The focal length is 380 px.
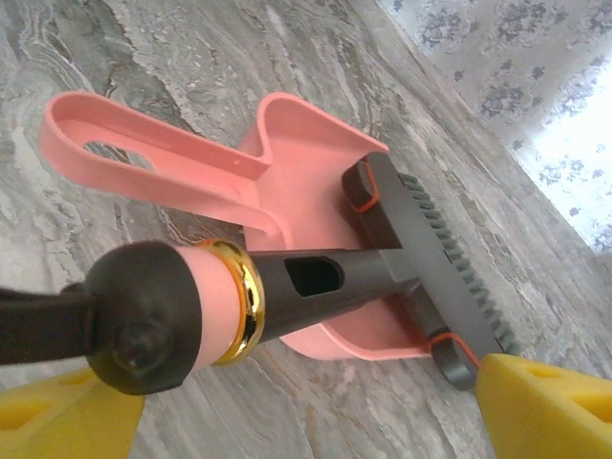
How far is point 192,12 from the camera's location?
238mm

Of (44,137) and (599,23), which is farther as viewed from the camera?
(599,23)

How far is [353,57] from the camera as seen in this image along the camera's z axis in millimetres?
349

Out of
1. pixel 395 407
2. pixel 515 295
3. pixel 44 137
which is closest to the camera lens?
pixel 44 137

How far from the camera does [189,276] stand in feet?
0.238

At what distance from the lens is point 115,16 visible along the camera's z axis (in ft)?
0.643

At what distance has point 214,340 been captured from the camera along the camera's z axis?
0.074 metres

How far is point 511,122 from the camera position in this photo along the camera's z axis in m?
0.479

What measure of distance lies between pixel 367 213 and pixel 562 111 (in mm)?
397

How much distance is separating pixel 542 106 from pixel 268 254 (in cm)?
48.7

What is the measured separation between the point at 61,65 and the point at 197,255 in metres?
0.141

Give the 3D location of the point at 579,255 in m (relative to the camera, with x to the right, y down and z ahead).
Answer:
(0.334, 0.032, 0.463)

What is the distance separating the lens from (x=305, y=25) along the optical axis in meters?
0.322

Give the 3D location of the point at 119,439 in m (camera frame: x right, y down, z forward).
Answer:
(-0.039, 0.044, 0.079)

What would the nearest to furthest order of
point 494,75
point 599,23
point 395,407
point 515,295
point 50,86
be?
point 50,86 < point 395,407 < point 515,295 < point 599,23 < point 494,75

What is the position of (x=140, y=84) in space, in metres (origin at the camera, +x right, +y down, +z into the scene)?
(-0.080, -0.070, 0.184)

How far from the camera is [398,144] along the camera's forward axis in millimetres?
316

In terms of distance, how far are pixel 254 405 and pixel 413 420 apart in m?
0.087

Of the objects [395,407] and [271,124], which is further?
[271,124]

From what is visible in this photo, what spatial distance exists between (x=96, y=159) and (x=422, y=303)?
154mm

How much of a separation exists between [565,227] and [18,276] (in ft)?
1.839

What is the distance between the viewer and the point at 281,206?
0.194 m

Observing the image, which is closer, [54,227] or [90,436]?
[90,436]
